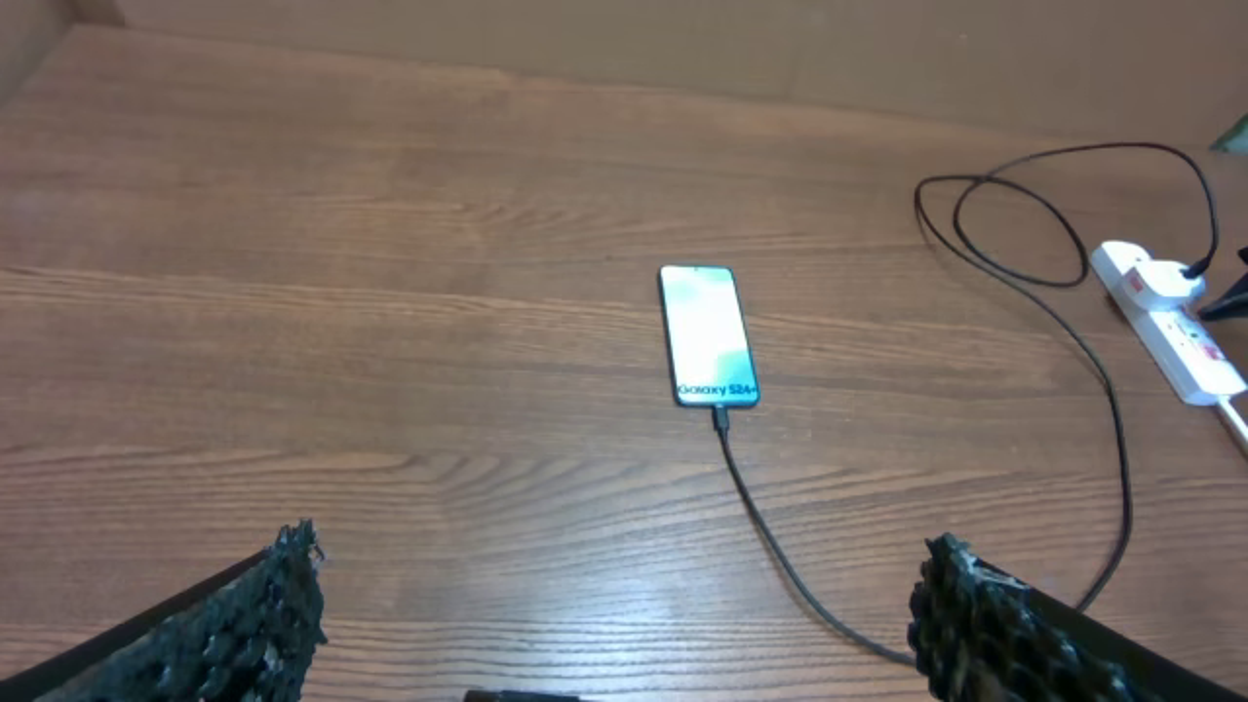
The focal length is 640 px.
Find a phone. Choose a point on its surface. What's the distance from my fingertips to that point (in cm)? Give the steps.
Where the fingertips would meet: at (619, 576), depth: about 9.5 cm
Phone: at (708, 342), depth: about 58.2 cm
Ahead = object depth - fingertip depth = 58.2 - 9.5 = 48.7 cm
Right of the fingertips: about 7.6 cm
Down from the fingertips: about -4.3 cm
Total distance = sqrt(ahead^2 + right^2 + down^2) = sqrt(48.7^2 + 7.6^2 + (-4.3)^2) = 49.5 cm
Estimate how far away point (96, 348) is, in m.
0.497
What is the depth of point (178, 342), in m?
0.511
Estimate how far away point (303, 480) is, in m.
0.462
